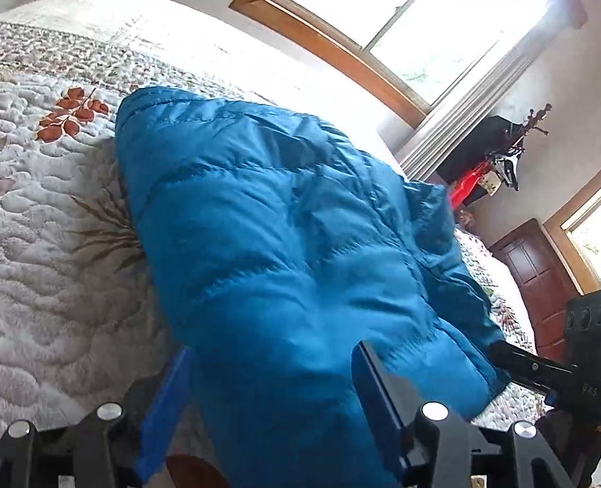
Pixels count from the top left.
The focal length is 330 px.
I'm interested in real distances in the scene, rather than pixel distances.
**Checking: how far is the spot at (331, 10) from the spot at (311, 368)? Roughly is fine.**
206 centimeters.

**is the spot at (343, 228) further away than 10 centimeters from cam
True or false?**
True.

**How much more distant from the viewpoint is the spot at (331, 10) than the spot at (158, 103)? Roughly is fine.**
137 centimeters.

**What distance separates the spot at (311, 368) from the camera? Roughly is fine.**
12 centimeters.

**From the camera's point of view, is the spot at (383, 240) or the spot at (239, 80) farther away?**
The spot at (239, 80).

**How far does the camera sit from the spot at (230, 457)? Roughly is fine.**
11 centimeters.

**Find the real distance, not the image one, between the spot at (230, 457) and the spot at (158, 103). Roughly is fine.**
23 centimeters.

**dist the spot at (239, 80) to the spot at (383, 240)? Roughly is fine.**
48 centimeters.

